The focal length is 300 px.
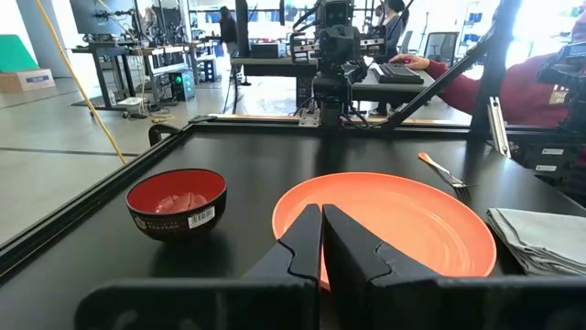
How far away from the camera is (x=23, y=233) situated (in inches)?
14.40

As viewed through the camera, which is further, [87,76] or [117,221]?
[87,76]

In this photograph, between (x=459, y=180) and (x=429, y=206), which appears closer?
(x=429, y=206)

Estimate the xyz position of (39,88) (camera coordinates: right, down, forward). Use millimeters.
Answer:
(-4492, -1399, 5152)

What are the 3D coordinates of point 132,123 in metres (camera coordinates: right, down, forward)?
(-2.127, -0.584, 3.843)

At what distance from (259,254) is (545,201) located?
443 mm

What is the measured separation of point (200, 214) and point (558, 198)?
53.5 cm

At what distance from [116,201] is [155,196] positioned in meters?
0.137

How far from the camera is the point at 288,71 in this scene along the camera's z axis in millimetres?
1117

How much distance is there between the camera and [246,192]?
48.8 centimetres

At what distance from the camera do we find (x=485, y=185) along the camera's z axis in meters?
0.500

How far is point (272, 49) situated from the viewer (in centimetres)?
116.2

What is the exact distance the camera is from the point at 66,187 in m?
2.333

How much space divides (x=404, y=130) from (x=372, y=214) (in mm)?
415

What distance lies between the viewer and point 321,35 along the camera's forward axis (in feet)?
1.754

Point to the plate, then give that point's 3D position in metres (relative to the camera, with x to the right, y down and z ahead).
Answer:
[385, 225], at (0.117, 0.074, 0.386)

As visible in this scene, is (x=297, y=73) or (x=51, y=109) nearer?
(x=297, y=73)

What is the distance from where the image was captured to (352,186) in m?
0.456
